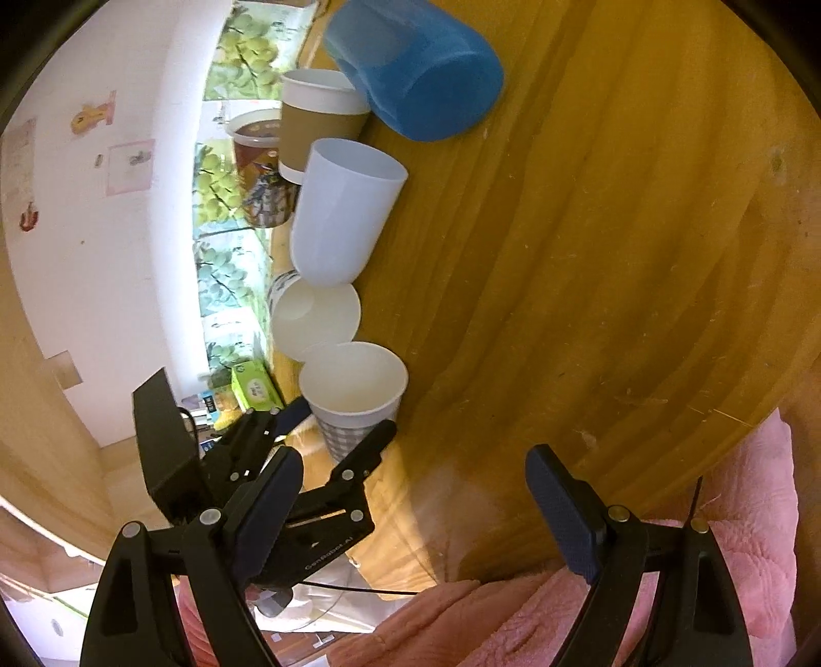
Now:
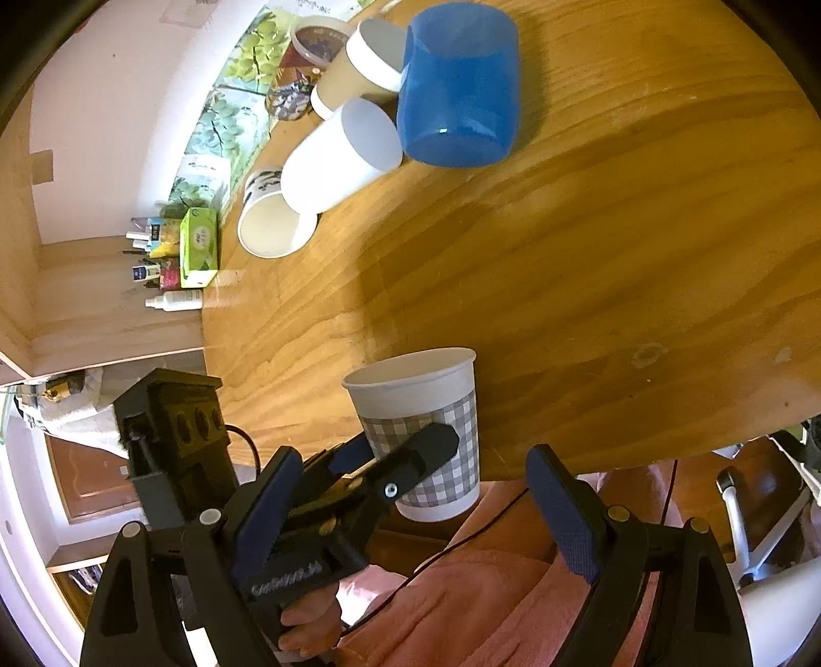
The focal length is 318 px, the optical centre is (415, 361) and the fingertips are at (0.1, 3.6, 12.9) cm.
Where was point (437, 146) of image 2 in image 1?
[423, 104]
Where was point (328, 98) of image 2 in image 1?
[295, 158]
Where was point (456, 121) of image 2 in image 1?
[420, 70]
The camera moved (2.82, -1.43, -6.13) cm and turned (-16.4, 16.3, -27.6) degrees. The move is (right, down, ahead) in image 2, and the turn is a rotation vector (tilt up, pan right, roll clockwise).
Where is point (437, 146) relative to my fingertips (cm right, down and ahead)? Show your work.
Match in image 1: (423, 104)
Lens distortion: too large to triangulate
Estimated depth ≈ 13.4 cm
Right of the camera ≈ 1.1 cm
Down from the camera ≈ -10.9 cm
Offset = (right, down, depth) − fingertips = (1.1, -10.9, 13.4) − (0.1, 3.6, 12.9) = (1.0, -14.5, 0.5) cm
If I closed now, would that point be between the fingertips? no
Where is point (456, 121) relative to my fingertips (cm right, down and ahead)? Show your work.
Match in image 1: (420, 70)
Lens distortion: too large to triangulate
Estimated depth ≈ 11.2 cm
Right of the camera ≈ 1.8 cm
Down from the camera ≈ -10.8 cm
Offset = (right, down, depth) − fingertips = (1.8, -10.8, 11.2) − (0.1, 3.6, 12.9) = (1.7, -14.4, -1.7) cm
If I closed now, would that point be between the fingertips? no
